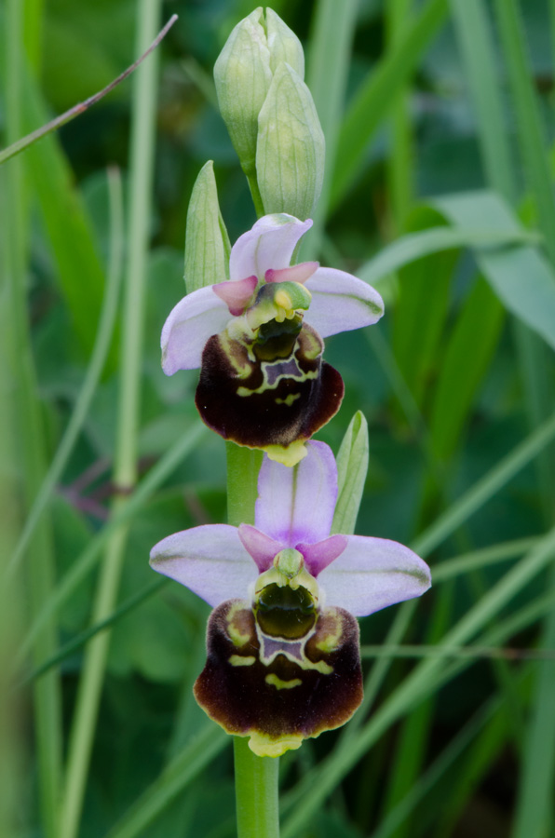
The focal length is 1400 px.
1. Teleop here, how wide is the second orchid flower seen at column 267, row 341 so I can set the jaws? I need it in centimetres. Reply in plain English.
Approximately 2.1 centimetres.
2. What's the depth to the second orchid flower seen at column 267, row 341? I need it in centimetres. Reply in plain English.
It's about 12.7 centimetres away.
